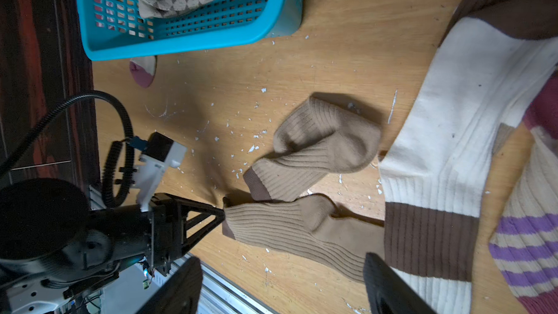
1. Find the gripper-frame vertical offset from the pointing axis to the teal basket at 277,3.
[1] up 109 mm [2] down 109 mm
1
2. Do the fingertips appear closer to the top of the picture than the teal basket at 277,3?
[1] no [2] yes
1
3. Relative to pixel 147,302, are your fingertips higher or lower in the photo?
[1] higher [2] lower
1
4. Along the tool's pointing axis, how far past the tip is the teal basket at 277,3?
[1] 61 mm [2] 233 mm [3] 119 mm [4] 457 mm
3
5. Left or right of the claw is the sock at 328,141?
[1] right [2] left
1
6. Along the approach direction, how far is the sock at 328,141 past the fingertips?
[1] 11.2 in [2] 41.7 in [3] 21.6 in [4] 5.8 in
4
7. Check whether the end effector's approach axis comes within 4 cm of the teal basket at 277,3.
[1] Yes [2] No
2
